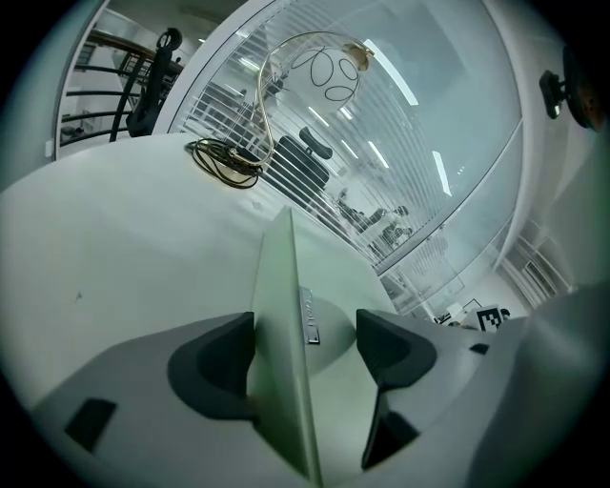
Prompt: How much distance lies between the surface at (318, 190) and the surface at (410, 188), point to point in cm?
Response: 36.6

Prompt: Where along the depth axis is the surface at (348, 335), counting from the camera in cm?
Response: 8.5

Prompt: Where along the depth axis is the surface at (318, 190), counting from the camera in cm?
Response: 42.9

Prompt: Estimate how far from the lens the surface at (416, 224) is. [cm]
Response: 57.5

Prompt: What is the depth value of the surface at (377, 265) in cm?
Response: 71.3

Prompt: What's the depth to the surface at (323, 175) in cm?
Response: 40.5

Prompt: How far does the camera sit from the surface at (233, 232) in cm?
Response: 17.5

